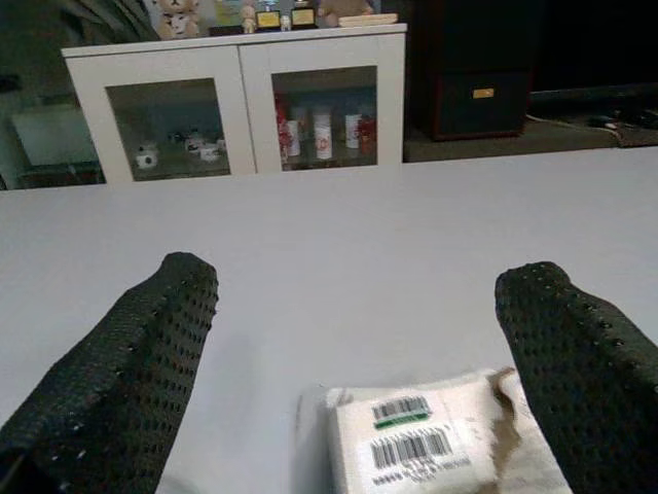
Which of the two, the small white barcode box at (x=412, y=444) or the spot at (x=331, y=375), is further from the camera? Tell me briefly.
The spot at (x=331, y=375) is further.
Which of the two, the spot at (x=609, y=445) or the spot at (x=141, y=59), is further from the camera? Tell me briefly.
The spot at (x=141, y=59) is further.
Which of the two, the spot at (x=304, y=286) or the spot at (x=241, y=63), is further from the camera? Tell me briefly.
The spot at (x=241, y=63) is further.
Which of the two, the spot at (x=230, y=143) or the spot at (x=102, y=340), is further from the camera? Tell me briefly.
The spot at (x=230, y=143) is further.
